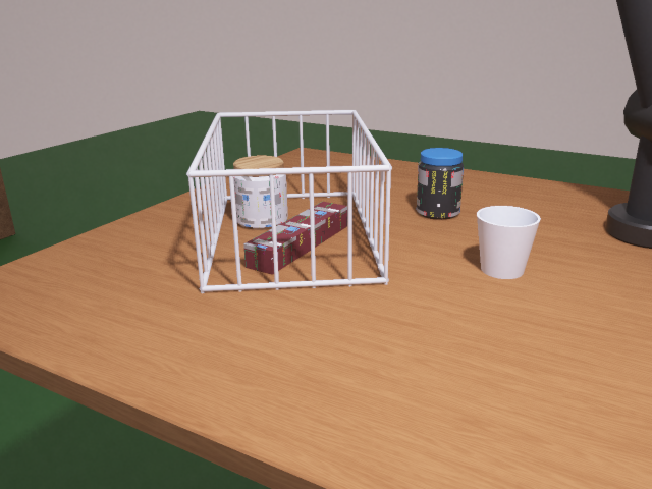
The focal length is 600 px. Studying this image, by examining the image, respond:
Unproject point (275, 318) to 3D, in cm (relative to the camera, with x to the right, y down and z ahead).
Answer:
(-6.0, 8.8, 71.5)

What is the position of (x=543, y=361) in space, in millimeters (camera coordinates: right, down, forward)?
(228, 122, 623)

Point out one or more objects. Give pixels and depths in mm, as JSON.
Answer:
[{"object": "jar", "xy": [258, 194], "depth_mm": 950}, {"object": "box", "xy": [294, 237], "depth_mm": 854}, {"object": "cup", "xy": [505, 241], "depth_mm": 771}]

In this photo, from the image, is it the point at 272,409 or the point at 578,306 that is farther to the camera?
the point at 578,306

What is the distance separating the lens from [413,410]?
1.819 ft

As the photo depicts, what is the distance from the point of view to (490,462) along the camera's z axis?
19.34 inches

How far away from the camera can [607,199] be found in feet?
3.605

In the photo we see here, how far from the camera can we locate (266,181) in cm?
94.5

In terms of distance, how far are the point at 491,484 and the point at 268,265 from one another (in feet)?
1.443

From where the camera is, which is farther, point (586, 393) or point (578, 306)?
point (578, 306)

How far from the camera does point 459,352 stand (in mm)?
640

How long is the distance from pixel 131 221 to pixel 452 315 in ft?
1.918

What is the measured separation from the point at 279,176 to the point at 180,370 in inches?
16.57

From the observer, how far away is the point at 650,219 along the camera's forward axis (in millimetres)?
893

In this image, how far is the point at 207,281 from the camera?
2.611ft

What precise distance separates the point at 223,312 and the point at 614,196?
0.789 metres

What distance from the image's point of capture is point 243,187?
95.2cm
